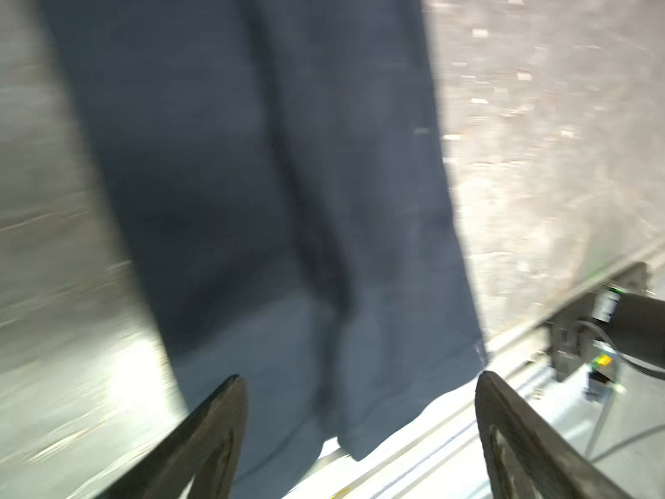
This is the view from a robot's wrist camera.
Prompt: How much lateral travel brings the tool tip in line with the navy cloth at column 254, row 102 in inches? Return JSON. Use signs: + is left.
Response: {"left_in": 2.2}

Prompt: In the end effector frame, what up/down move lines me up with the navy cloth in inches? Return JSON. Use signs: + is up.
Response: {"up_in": 3.1}

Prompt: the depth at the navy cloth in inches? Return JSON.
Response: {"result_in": 6.1}

